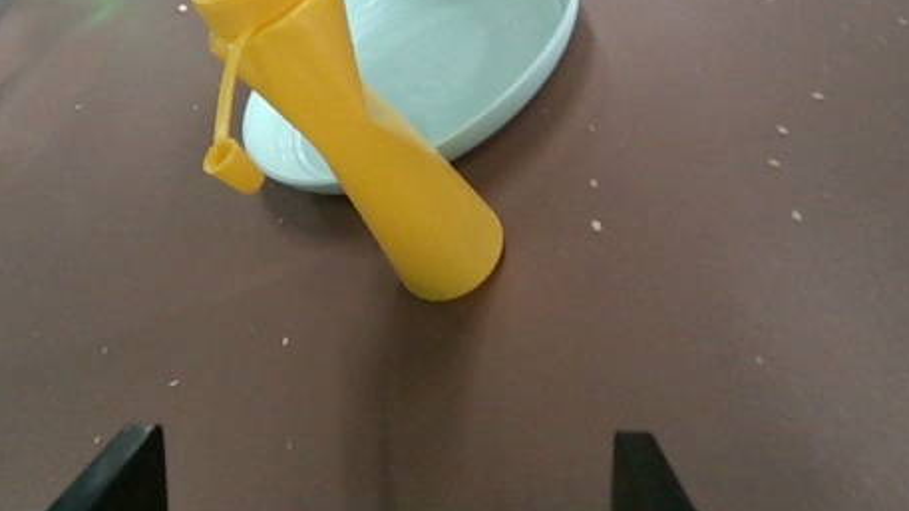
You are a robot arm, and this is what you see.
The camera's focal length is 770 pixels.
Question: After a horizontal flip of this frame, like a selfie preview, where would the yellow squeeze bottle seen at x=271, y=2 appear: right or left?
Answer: right

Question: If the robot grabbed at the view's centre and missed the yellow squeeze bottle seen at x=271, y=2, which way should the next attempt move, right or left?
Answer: left

